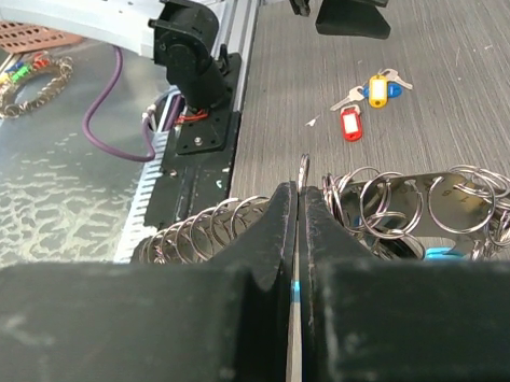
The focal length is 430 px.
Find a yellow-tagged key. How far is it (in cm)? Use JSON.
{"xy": [378, 83], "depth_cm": 53.5}
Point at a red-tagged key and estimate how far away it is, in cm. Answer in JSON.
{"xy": [352, 129], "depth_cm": 50.4}
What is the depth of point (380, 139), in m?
0.49
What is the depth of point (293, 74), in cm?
61.2
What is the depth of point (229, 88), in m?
0.61
